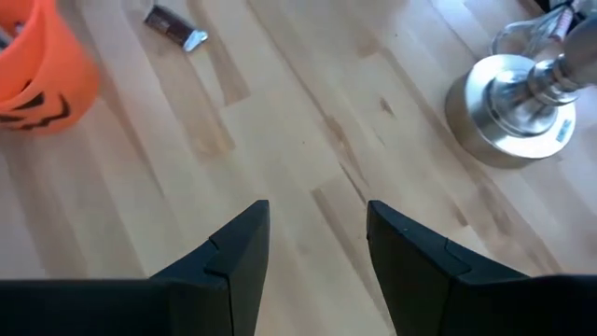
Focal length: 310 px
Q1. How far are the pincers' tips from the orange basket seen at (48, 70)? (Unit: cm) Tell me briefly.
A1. roughly 27.5 centimeters

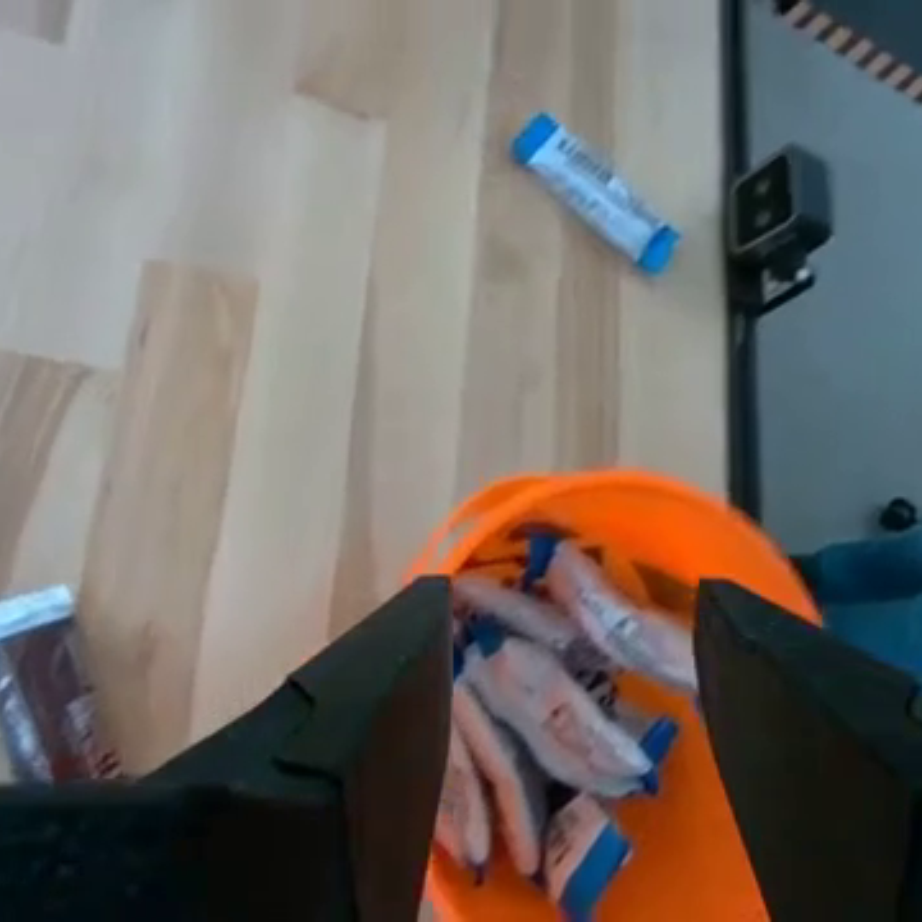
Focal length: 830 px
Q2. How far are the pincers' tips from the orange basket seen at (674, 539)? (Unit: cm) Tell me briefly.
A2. roughly 17.3 centimeters

